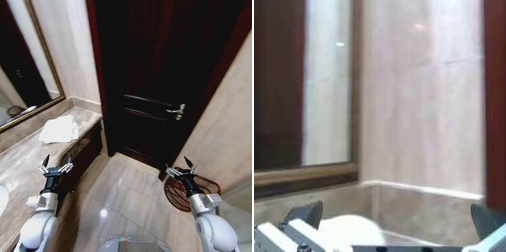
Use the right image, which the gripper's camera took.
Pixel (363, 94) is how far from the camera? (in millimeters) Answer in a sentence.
Looking through the camera, pixel (363, 94) is about 1000 millimeters away.
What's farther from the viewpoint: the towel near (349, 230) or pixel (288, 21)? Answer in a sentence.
Out of the towel near (349, 230) and pixel (288, 21), the one further from the camera is pixel (288, 21).
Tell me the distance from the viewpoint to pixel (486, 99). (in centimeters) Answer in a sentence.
Looking through the camera, pixel (486, 99) is about 77.5 centimeters away.
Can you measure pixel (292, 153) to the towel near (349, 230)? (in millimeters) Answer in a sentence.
The towel near (349, 230) lies at a distance from pixel (292, 153) of about 669 millimeters.
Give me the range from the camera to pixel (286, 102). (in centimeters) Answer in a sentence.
Measured from the camera, pixel (286, 102) is 126.2 centimeters away.
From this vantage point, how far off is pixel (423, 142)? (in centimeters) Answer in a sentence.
The distance from the camera to pixel (423, 142) is 90.4 centimeters.
